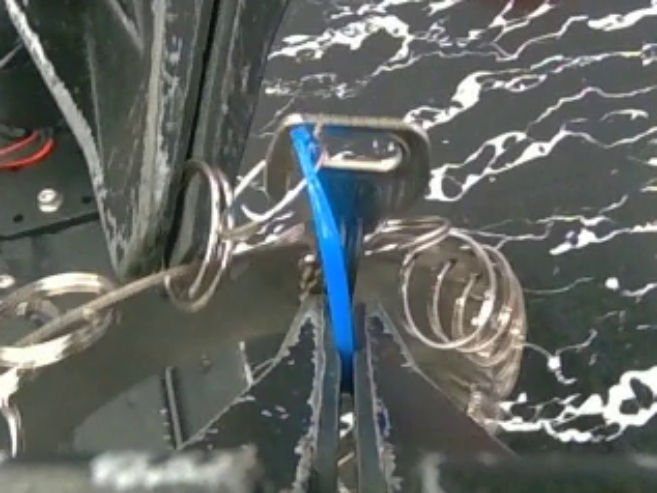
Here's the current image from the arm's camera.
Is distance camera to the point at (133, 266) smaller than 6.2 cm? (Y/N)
N.
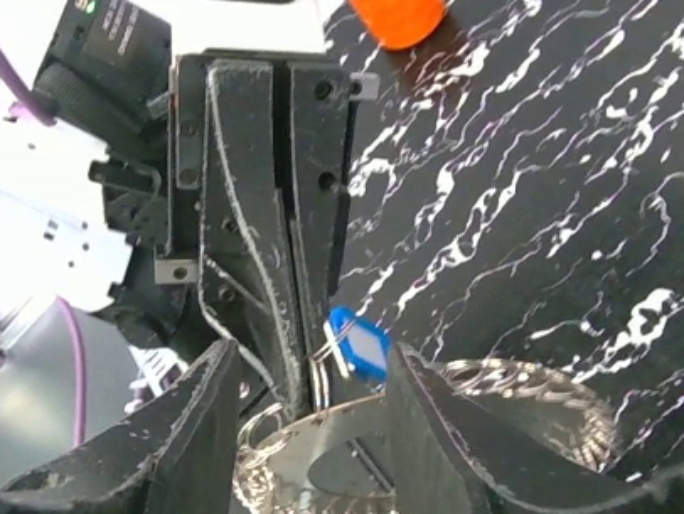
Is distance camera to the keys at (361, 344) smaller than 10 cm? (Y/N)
N.
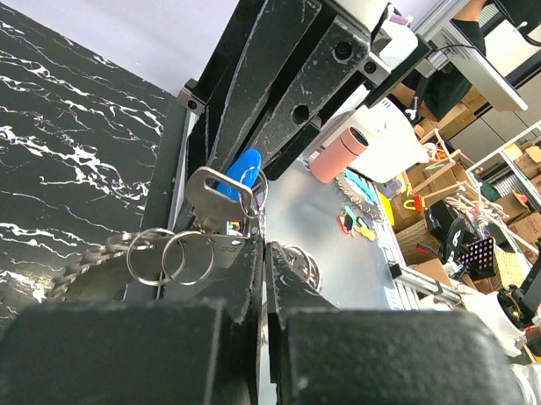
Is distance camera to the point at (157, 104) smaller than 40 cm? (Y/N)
N.
